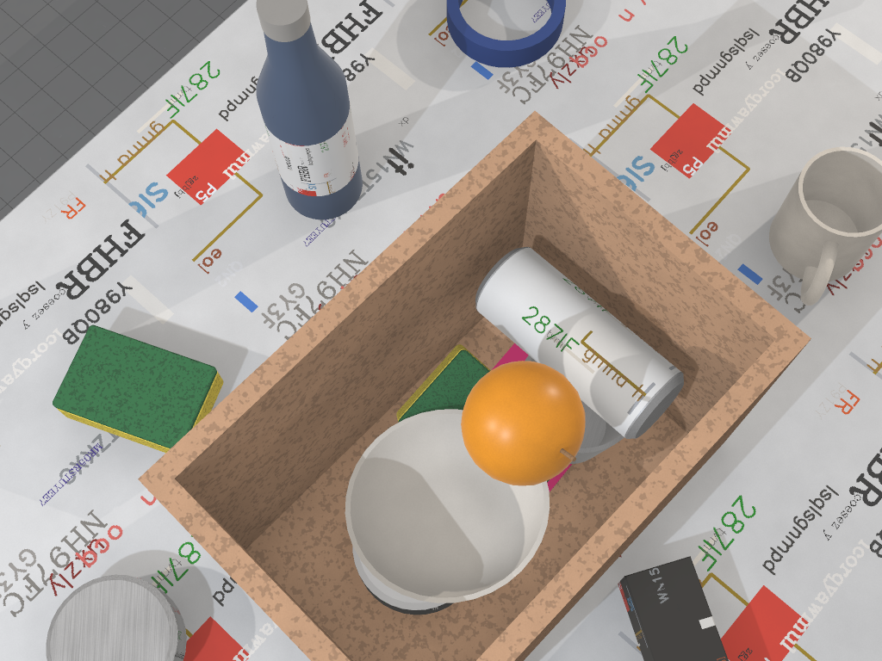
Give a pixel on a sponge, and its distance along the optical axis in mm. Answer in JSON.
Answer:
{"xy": [136, 389], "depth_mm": 821}

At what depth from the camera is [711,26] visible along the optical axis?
3.125 ft

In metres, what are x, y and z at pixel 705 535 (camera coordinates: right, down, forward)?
(0.182, 0.141, 0.812)

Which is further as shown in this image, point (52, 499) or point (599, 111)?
point (599, 111)

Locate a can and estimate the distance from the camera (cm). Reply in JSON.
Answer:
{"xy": [579, 341], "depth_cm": 71.5}

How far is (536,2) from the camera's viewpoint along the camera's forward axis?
963mm

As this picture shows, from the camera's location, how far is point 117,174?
91.3 centimetres

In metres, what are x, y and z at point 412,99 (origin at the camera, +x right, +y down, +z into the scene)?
(-0.023, -0.183, 0.933)

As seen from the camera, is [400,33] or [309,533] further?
[400,33]

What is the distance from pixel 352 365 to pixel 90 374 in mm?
228

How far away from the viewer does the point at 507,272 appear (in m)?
0.734

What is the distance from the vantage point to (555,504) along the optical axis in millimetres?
818

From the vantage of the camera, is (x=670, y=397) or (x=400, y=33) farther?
(x=400, y=33)

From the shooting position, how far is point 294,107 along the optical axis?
75.5 cm

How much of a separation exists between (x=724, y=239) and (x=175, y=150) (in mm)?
428

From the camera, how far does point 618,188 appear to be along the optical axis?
65.9 cm

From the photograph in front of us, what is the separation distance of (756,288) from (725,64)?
0.634 ft

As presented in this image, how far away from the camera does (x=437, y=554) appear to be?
0.679 meters

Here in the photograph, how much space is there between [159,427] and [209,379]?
4.7 centimetres
